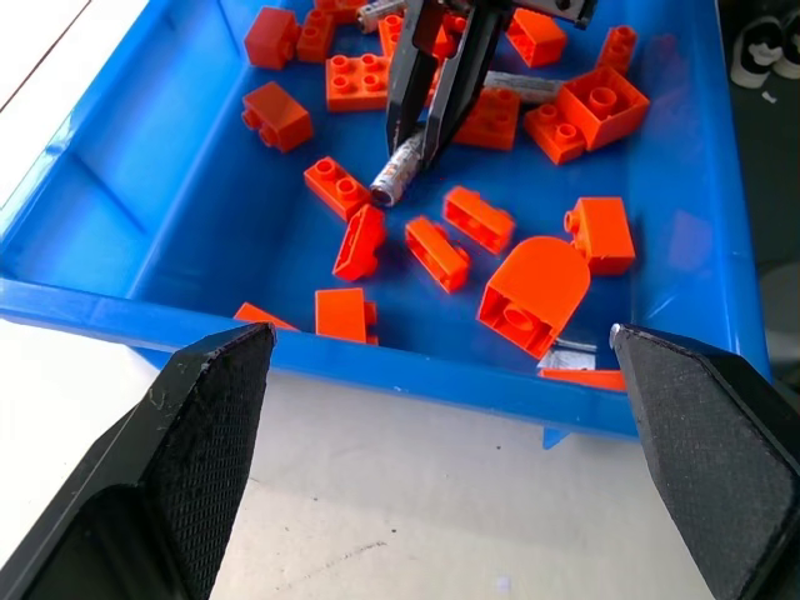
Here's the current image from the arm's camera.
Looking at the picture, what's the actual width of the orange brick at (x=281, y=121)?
2.3 cm
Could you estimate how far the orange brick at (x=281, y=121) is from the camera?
22.5 cm
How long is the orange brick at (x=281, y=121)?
3.3 cm
